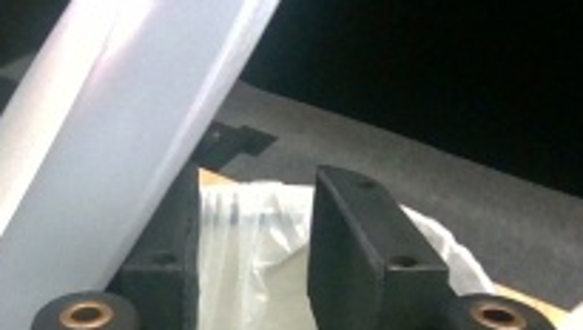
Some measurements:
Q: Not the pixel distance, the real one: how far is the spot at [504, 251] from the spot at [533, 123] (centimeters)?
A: Best guess: 30.8 cm.
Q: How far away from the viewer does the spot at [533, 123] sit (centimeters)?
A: Depth: 152.1 cm.
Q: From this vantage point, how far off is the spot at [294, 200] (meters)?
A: It's 0.281 m away.
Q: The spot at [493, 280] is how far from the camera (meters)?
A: About 1.372 m.
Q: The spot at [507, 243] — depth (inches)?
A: Estimated at 57.6 in.
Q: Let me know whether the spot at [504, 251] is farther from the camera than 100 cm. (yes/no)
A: Yes
